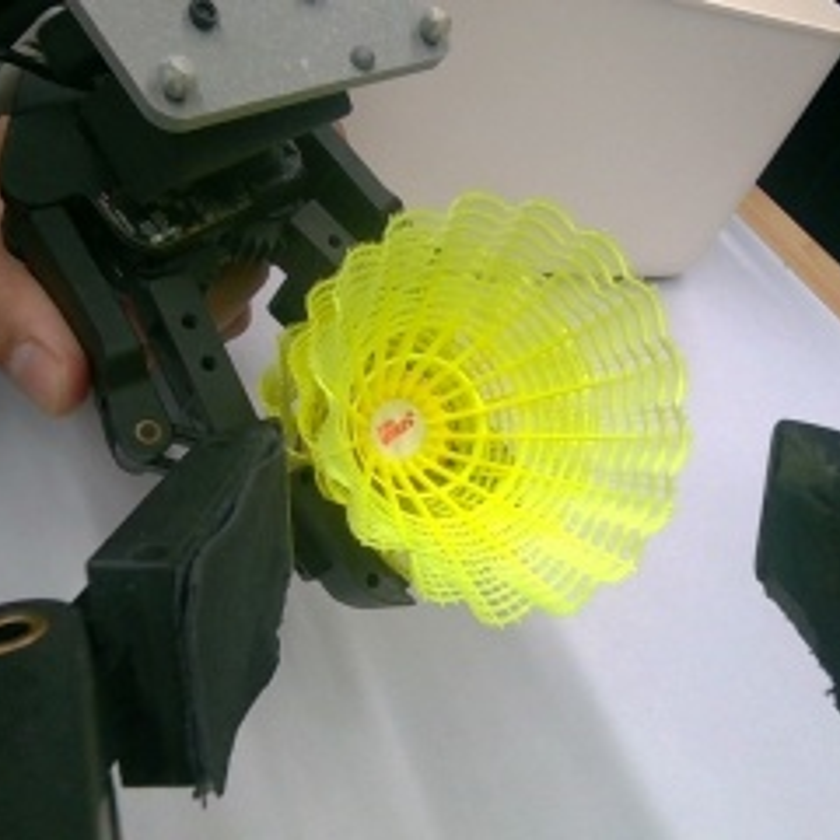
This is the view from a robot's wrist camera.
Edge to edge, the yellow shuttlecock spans 69 mm.
